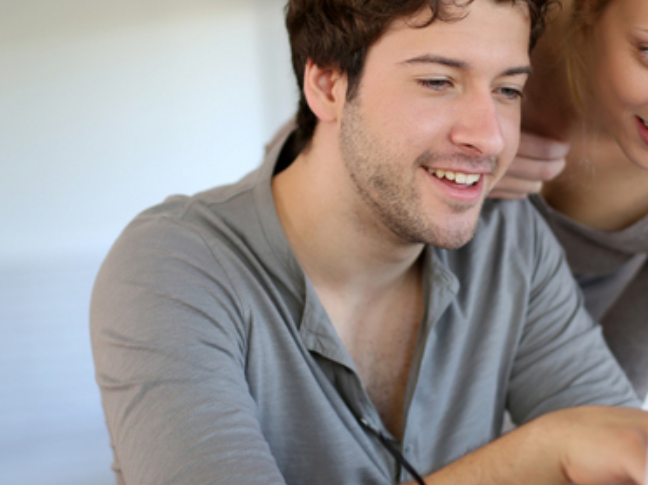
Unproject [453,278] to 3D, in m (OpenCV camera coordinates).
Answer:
(0.14, 0.04, 1.16)

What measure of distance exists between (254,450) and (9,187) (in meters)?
4.37

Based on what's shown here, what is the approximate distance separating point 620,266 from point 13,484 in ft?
12.6

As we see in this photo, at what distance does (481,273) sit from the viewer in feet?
3.93

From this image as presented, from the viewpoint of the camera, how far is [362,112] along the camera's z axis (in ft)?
3.57

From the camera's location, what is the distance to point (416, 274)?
1214 mm

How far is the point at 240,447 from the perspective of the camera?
860 mm

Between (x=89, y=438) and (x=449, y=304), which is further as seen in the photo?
(x=89, y=438)

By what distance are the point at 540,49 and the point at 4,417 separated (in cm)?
410

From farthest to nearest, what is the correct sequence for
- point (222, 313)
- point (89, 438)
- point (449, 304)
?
point (89, 438) > point (449, 304) > point (222, 313)

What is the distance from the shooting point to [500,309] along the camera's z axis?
1183 millimetres

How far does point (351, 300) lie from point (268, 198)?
16 cm

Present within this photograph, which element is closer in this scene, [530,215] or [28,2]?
[530,215]

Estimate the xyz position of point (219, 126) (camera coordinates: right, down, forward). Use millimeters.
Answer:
(-514, -573, 5167)

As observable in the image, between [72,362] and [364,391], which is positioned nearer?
[364,391]

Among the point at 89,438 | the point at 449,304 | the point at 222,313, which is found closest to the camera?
the point at 222,313

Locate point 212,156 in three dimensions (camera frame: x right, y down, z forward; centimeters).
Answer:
(-55, -43, 519)

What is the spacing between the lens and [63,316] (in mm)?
4921

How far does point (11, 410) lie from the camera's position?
191 inches

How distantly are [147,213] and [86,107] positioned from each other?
13.5 feet

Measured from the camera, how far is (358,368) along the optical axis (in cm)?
115

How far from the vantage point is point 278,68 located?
199 inches

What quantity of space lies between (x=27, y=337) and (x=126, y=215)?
0.74m
